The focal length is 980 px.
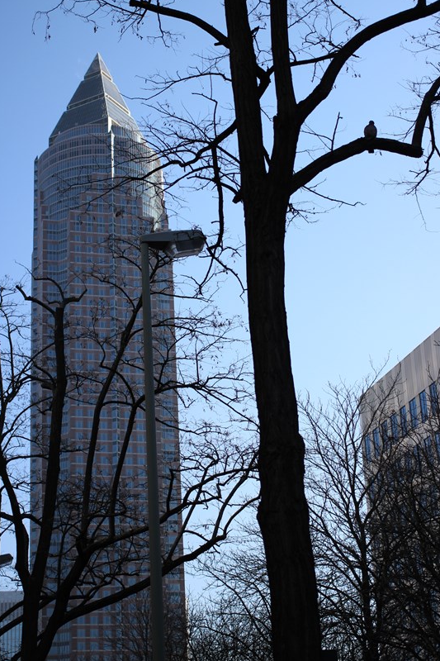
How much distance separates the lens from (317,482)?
22840 millimetres

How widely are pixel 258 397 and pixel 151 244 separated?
3.70 metres

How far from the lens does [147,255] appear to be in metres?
10.4

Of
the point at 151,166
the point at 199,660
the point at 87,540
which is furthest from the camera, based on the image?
the point at 199,660

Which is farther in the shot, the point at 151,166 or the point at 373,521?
the point at 373,521

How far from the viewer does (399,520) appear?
1917cm

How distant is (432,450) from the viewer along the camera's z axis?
72.0 ft

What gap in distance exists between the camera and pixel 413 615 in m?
20.5

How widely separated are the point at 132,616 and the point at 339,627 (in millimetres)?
44285

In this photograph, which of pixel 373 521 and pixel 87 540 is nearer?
pixel 87 540

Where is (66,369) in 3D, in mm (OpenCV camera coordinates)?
(-2909, 743, 18500)

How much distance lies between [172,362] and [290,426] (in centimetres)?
1018

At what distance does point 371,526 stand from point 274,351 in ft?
46.7

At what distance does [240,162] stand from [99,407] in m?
9.01

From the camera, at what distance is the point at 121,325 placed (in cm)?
2135

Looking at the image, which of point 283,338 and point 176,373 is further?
point 176,373

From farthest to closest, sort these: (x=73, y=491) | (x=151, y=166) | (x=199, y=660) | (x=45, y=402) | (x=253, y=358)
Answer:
(x=199, y=660) > (x=45, y=402) > (x=73, y=491) > (x=151, y=166) > (x=253, y=358)

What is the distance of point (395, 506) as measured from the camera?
1868cm

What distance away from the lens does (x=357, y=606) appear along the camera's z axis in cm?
2141

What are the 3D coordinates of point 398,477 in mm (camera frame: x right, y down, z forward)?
(3600, 2975, 19701)

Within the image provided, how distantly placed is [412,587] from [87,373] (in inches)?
287

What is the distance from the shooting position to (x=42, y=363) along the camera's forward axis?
21674mm

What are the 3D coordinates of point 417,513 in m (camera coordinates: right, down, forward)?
(3.50, 3.25, 17.32)
